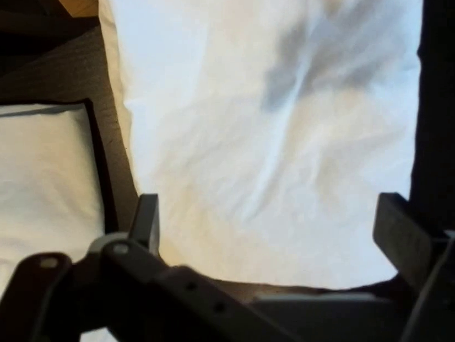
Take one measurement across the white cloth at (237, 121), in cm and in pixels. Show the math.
Physical size ≈ 17.6 cm
Opposite edges: (120, 121), (415, 121)
Size in the image = 415 - 120 = 295 px
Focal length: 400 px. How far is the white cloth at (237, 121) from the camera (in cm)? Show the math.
Distance from the camera = focal length · physical size / size in the image = 400 · 17.6 / 295 = 23.9 cm
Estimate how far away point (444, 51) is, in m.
0.230
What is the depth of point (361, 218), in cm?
24.6
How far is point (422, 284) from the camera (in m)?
0.128
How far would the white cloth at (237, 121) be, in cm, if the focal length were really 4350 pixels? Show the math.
Distance from the camera = focal length · physical size / size in the image = 4350 · 17.6 / 295 = 259.5 cm
